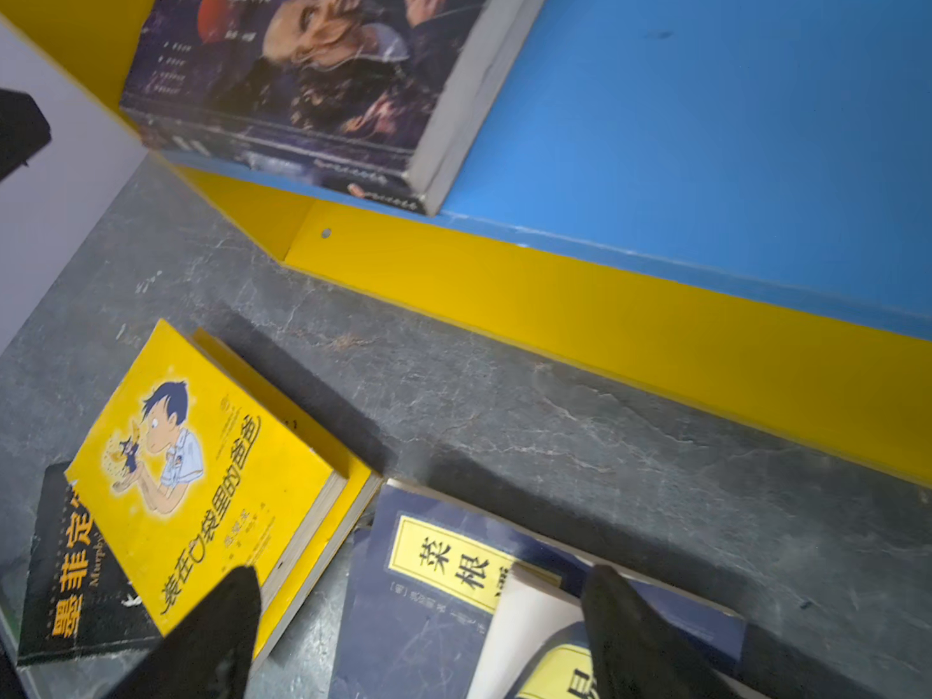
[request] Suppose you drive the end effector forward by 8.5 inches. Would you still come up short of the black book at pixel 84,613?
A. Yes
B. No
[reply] B. No
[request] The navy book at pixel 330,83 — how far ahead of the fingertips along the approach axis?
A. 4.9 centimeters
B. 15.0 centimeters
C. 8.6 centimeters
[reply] B. 15.0 centimeters
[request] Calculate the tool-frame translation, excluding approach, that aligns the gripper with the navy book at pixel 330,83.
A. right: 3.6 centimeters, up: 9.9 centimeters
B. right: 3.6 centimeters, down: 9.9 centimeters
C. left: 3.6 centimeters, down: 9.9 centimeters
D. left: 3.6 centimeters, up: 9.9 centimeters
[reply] D. left: 3.6 centimeters, up: 9.9 centimeters
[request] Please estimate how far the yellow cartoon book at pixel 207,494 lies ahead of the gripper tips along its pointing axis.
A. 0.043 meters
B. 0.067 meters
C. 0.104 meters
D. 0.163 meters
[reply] D. 0.163 meters
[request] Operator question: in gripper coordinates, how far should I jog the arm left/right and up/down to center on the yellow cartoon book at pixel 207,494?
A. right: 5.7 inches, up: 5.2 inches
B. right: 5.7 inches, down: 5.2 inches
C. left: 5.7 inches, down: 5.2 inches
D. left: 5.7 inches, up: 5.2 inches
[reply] C. left: 5.7 inches, down: 5.2 inches
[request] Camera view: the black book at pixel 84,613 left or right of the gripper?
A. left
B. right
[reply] A. left
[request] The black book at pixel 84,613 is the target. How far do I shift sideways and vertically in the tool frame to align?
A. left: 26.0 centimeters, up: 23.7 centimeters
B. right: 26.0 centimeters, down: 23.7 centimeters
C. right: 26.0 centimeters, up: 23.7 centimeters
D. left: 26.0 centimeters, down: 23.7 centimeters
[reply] D. left: 26.0 centimeters, down: 23.7 centimeters
